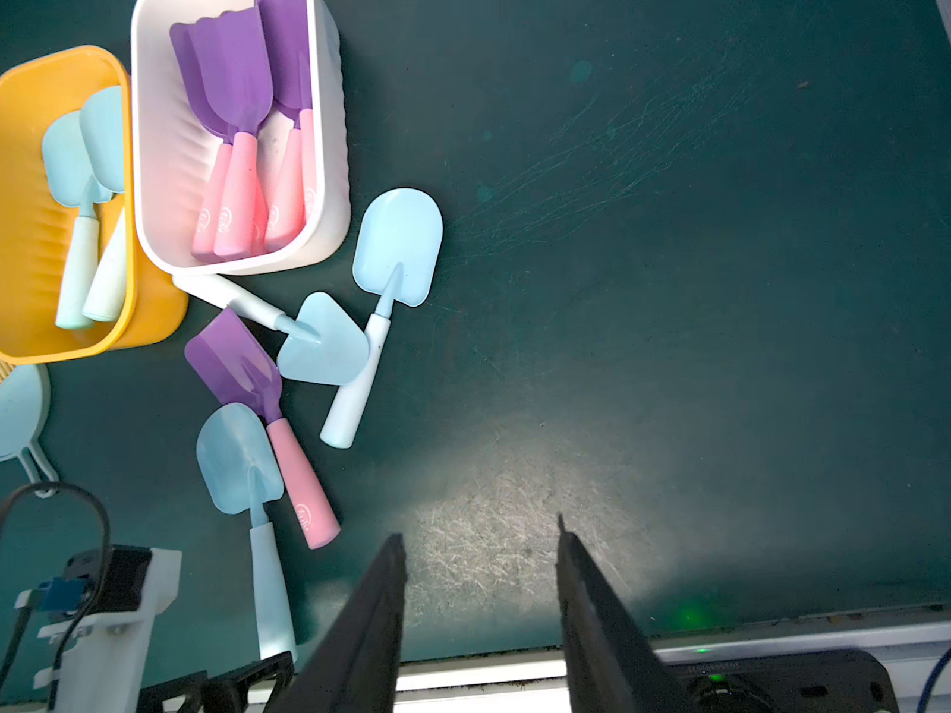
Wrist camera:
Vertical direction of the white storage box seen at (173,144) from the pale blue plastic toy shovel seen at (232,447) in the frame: up
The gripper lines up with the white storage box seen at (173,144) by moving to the left.
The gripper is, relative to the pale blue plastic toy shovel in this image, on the right.
